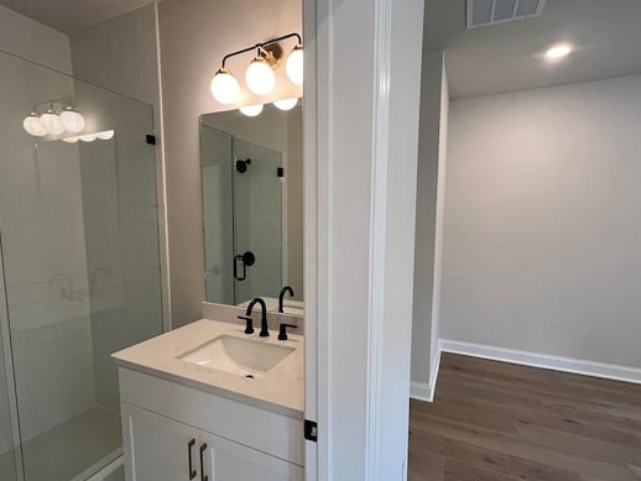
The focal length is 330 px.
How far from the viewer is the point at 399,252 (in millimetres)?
1060

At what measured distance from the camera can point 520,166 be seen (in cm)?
303

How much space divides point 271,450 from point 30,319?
195cm

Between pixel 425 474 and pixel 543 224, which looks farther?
pixel 543 224

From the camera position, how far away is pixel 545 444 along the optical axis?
2072 millimetres

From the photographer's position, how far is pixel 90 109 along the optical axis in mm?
2104

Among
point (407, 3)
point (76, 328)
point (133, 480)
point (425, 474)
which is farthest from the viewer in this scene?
point (76, 328)

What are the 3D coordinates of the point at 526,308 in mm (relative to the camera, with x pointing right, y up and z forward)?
(1942, -645, 3109)

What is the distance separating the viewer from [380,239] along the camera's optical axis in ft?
2.55

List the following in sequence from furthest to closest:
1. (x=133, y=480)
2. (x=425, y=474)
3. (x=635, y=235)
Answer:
(x=635, y=235)
(x=425, y=474)
(x=133, y=480)

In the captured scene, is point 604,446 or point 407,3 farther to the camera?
point 604,446

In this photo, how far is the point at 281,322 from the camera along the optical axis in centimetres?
167

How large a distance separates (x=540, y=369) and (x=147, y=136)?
374 cm

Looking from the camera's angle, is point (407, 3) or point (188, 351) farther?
point (188, 351)

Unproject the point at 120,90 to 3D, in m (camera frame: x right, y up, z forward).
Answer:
(-1.23, 0.92, 2.03)

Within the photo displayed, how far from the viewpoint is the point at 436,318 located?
2814mm

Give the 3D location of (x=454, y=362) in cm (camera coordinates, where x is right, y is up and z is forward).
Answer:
(131, -120, 321)

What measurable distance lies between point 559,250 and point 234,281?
2856mm

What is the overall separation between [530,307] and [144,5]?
3769 millimetres

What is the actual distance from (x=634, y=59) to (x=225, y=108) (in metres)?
2.87

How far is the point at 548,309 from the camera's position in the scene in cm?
303

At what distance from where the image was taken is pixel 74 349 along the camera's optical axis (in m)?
2.27

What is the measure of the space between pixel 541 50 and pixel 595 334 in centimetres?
239
